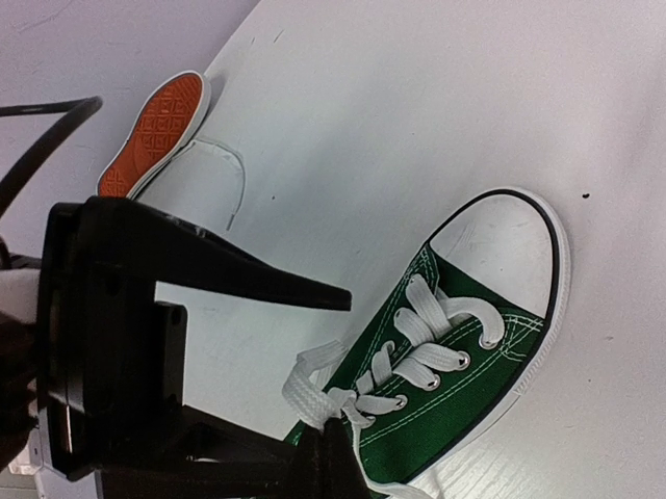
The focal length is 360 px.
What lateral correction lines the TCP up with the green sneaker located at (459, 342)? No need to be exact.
Right 59 mm.

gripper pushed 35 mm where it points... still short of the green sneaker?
Yes.

